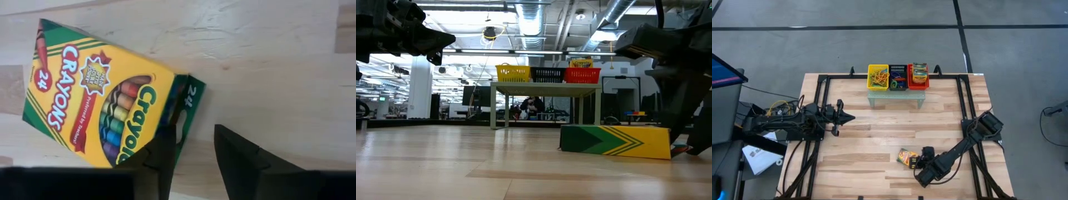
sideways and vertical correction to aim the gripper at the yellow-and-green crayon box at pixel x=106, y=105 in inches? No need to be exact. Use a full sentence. Lining the jaws up with the yellow-and-green crayon box at pixel x=106, y=105 requires a translation of 2 in left and 1 in up.
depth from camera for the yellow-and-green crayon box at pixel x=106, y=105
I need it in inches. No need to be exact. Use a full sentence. The yellow-and-green crayon box at pixel x=106, y=105 sits 4 in from the camera.
